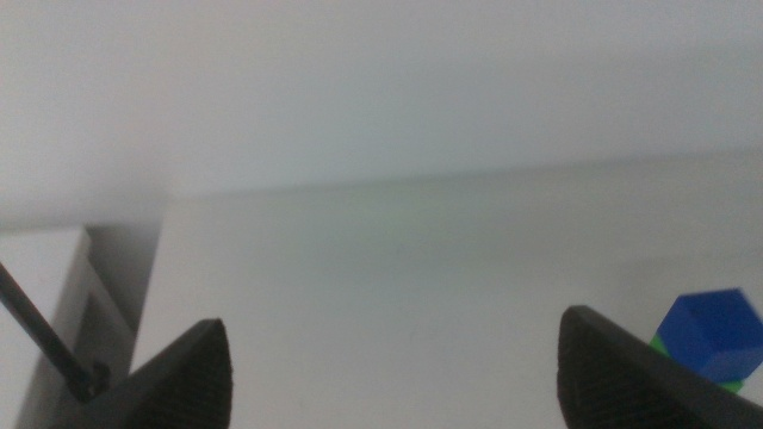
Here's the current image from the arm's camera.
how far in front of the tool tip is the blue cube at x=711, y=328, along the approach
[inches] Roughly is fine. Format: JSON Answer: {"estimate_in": 9}
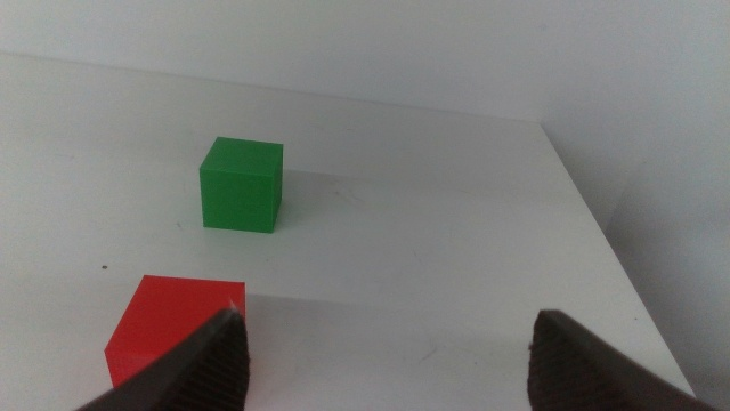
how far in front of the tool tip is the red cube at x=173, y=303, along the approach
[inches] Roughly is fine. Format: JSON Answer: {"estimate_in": 4}
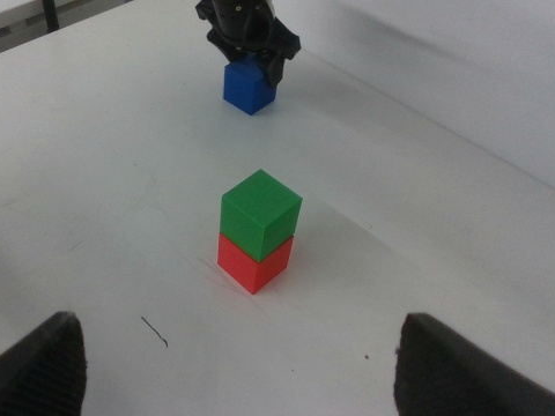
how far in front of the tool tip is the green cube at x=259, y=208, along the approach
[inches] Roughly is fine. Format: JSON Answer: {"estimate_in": 12}
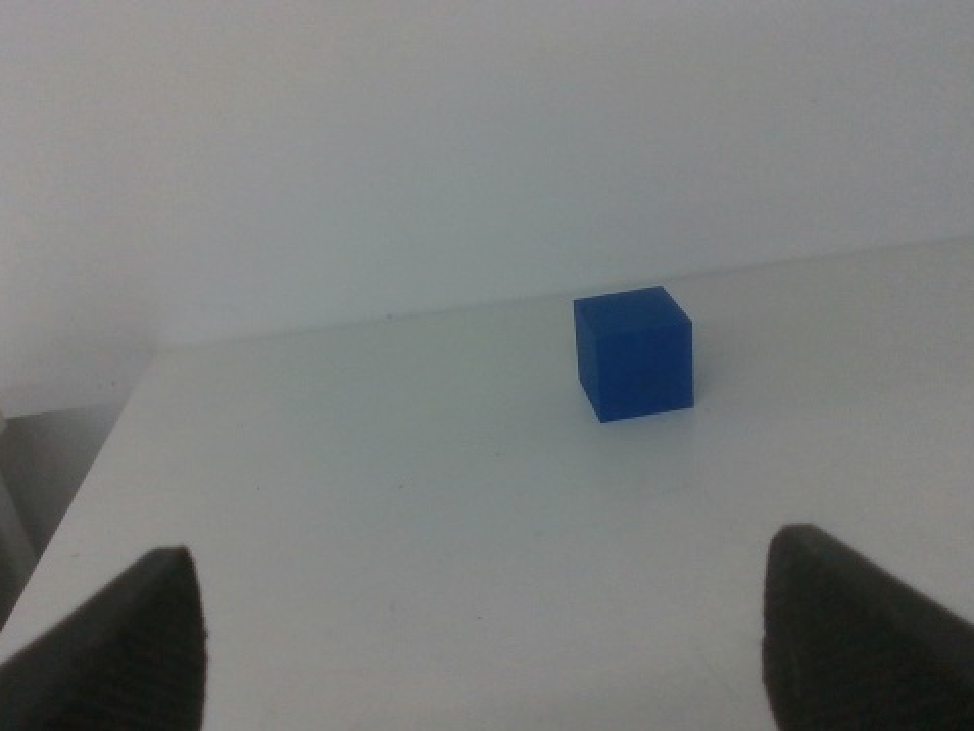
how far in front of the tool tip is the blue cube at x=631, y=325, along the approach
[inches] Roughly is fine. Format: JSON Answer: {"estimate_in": 14}
